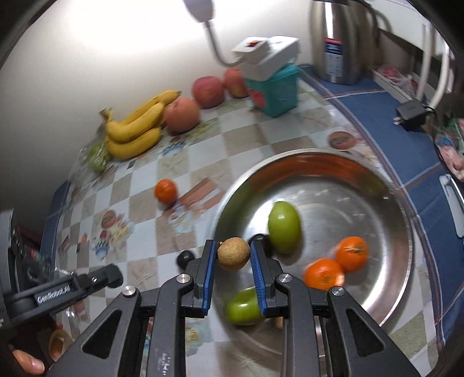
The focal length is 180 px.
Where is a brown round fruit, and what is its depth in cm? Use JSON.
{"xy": [233, 254], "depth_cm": 11.8}
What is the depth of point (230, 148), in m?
0.278
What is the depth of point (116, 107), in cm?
37.3
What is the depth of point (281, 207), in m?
0.176
